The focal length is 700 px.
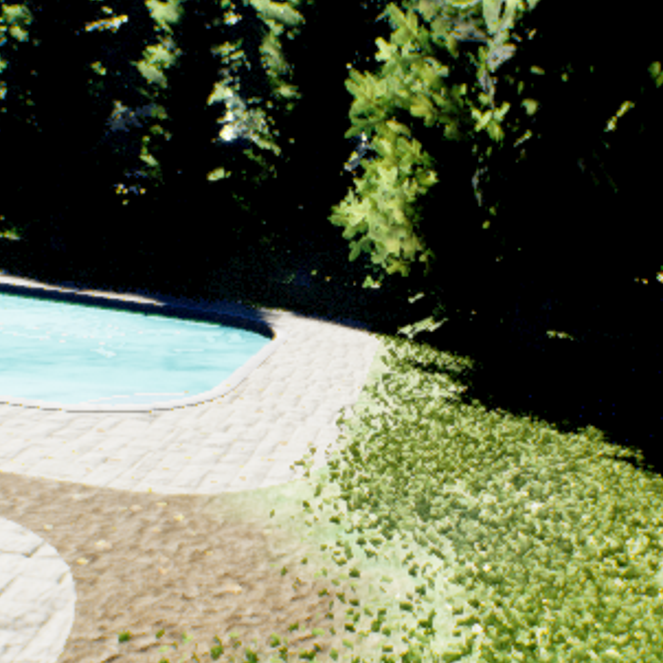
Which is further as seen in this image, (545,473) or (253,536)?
(545,473)

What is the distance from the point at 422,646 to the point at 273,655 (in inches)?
53.7

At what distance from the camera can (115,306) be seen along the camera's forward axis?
21665mm

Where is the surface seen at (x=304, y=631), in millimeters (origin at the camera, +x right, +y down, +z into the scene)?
(-241, 2759, 6241)

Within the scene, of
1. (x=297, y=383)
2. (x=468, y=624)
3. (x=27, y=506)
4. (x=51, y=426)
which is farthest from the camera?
(x=297, y=383)

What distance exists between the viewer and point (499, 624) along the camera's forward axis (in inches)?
261

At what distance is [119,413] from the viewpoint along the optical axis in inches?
457

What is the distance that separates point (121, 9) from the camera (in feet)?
154

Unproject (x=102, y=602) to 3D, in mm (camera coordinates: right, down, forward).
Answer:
(-2114, 2540, 6463)

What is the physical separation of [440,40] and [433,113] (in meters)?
7.67

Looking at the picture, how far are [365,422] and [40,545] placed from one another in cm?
625

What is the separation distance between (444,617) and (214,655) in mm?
2305

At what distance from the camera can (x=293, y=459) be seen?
34.1 feet

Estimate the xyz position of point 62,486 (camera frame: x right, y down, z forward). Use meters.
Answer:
(-3.31, 1.96, 8.79)

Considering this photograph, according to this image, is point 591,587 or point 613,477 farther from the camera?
point 613,477

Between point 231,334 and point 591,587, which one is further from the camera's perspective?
point 231,334

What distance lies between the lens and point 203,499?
881 cm

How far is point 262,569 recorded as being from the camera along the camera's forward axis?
7292mm

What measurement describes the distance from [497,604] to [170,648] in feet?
10.8

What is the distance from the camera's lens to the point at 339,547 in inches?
312

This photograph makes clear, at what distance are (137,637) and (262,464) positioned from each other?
13.9ft

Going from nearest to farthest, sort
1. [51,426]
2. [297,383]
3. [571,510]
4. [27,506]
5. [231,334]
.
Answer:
[27,506]
[571,510]
[51,426]
[297,383]
[231,334]

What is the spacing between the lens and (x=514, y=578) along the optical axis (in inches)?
293
